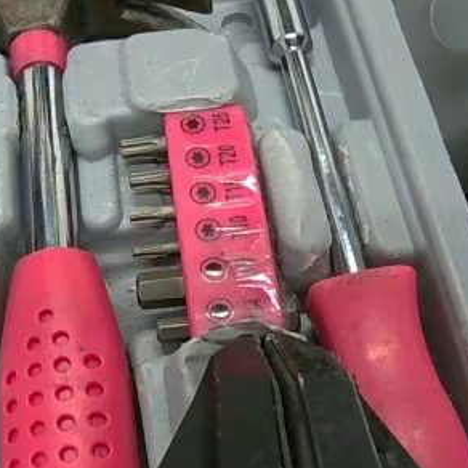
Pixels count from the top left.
Quick one: is the pink bit holder under 3.1 cm wide? Return a boolean. -> true
What's the distance to the pink-handled driver from the camera position (cm)? No need to be exact. -> 9 cm
What is the direct line distance between the hammer and the pink bit holder (cm)? No need to be exact. -> 3 cm
Give the depth of the pink bit holder relative to the camera. Measure in cm. No need to be exact. -> 11 cm
